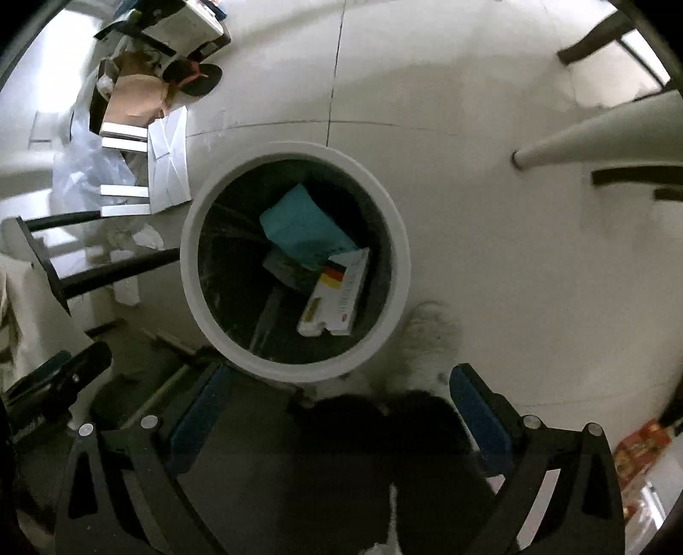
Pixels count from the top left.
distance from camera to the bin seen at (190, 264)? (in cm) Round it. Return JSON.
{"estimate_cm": 24}
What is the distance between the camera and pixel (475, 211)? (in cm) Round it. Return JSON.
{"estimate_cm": 39}
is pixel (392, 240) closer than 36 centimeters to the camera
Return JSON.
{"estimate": true}
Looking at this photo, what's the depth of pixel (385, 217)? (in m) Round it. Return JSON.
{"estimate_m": 0.18}
